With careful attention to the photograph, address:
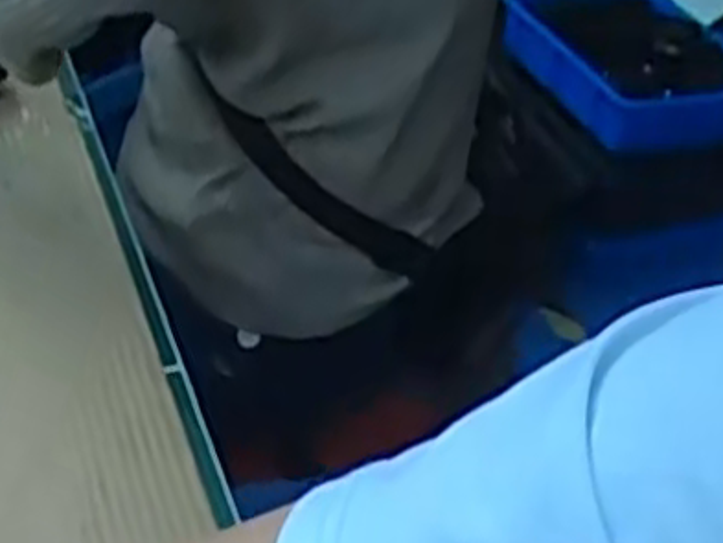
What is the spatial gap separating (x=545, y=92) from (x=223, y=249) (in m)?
1.051

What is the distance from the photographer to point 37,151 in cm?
79.3

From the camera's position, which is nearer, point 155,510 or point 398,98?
point 155,510

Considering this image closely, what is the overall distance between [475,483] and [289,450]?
0.739m

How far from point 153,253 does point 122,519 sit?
388 millimetres

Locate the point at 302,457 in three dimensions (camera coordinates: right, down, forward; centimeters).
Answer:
(-4.8, 15.2, 103.8)

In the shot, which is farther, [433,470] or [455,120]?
[455,120]

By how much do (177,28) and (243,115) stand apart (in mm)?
73

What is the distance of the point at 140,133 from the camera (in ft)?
3.130

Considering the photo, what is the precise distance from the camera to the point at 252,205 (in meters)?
0.883

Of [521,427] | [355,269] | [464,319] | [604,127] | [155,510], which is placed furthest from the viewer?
[604,127]

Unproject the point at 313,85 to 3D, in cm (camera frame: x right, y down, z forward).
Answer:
(-3.2, -12.2, 83.7)

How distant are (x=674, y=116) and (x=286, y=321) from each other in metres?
1.385

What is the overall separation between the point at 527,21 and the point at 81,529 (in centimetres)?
152.8

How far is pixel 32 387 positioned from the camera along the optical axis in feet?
2.007

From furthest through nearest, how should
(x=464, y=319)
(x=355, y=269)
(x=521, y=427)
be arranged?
(x=464, y=319) → (x=355, y=269) → (x=521, y=427)

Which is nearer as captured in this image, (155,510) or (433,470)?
(433,470)

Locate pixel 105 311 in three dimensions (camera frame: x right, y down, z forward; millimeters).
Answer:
(-135, 21, 662)

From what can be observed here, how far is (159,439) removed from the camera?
0.577 meters

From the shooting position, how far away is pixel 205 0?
791 millimetres

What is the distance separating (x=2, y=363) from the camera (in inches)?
25.08

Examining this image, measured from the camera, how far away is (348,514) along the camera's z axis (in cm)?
31.5

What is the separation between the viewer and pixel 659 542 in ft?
0.868
